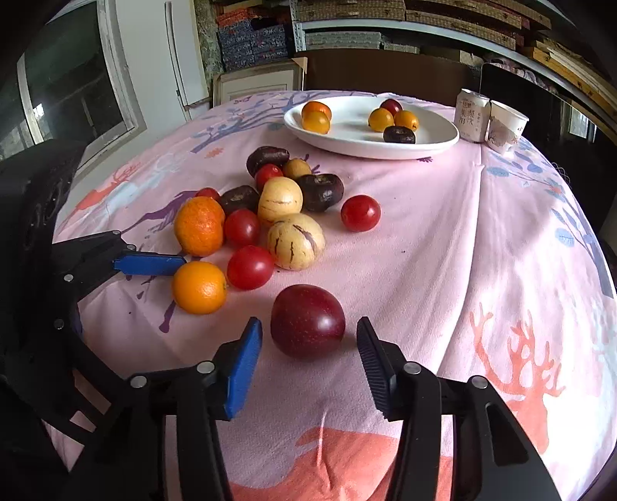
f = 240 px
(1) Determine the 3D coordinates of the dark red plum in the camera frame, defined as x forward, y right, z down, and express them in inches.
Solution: [4.2, 0.0, 1.0]
